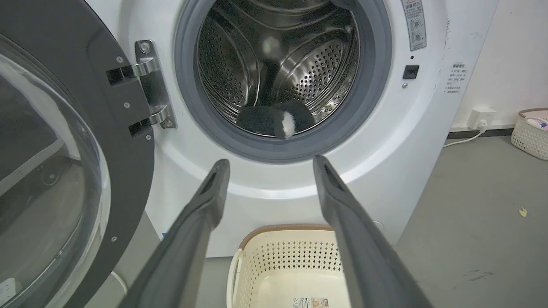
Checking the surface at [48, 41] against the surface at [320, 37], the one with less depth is the surface at [48, 41].
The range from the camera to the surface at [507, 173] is 83 centimetres.
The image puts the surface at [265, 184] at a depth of 46 centimetres.
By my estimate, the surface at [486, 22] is 29 centimetres from the camera.
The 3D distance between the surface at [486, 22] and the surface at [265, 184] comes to 45 centimetres.
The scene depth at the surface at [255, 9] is 59 centimetres.
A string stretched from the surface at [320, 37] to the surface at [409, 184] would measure 48 centimetres.
